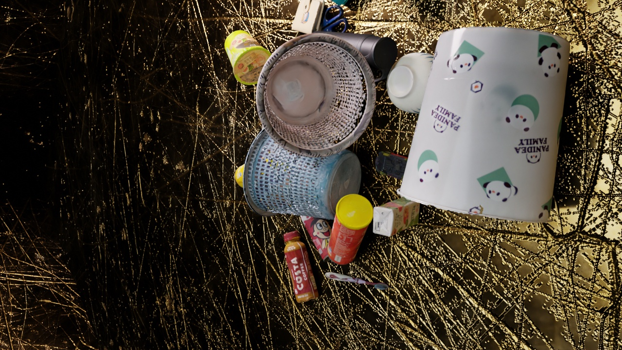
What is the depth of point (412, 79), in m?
0.81
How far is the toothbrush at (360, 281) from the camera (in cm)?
102.7
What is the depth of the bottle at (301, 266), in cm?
113.1
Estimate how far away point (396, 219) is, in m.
0.84
